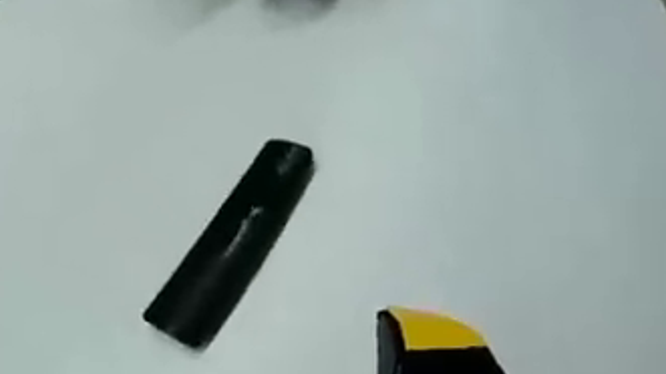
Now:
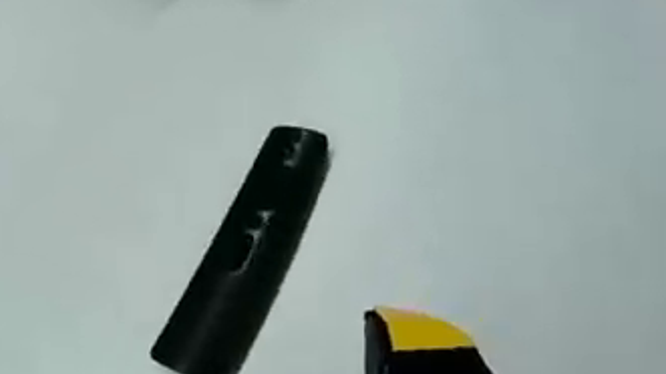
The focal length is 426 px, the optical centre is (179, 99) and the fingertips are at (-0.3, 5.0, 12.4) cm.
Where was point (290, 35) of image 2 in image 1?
[298, 62]
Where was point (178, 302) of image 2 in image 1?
[171, 277]
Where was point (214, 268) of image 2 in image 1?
[204, 250]
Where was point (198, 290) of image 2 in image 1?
[189, 268]
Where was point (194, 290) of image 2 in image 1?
[185, 268]
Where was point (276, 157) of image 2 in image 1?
[269, 165]
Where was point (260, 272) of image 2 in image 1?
[243, 256]
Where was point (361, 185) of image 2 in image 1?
[340, 194]
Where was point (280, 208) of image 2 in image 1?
[267, 206]
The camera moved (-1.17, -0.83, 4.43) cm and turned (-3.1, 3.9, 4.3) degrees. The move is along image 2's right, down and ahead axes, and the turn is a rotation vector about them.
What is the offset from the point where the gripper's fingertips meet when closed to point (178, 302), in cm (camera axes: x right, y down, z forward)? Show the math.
In image 1: (171, 277)
Lens distortion: too large to triangulate
Depth by eye ≈ 20.0 cm
Right of the camera ≈ -0.1 cm
Down from the camera ≈ 10.3 cm
Offset = (right, down, depth) - fingertips = (-0.1, 10.3, 20.0) - (-0.3, 5.0, 12.4) = (0.2, 5.3, 7.6) cm
Between the fingers? no
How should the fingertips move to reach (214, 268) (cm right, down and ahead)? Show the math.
In image 1: (204, 250)
Lens distortion: small
Without the rotation = (204, 250) rotated by (3.1, -3.9, -4.3) degrees = (185, 223)
Parallax in y = 223 - 268 = -45 px
Pixels from centre = 223 - 99 = 124 px
Depth = (focal length * move down - pixels from centre * move ahead) / parallax = (426 * (-0.83) - 124 * 4.43) / (-45) = (-353.58 - 549.32) / (-45) = -902.9 / (-45) = 20.1 cm
Right of the camera ≈ 1.7 cm
Down from the camera ≈ 8.4 cm
Offset = (right, down, depth) - fingertips = (1.7, 8.4, 20.1) - (-0.3, 5.0, 12.4) = (2.0, 3.4, 7.7) cm
Between the fingers? no
